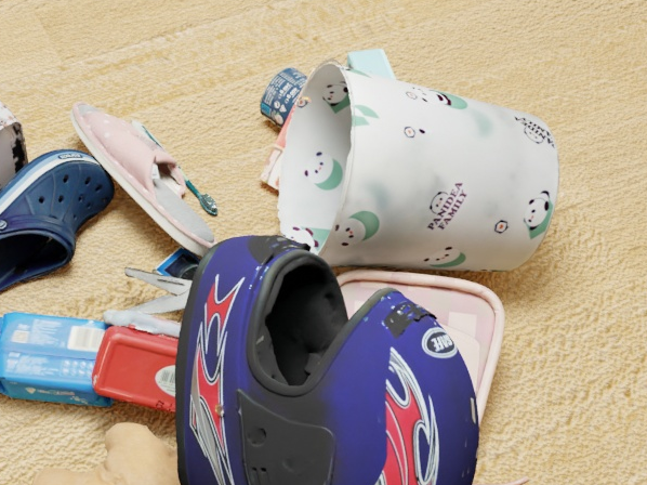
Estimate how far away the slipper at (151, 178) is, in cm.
120.3
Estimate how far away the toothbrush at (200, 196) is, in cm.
126.3
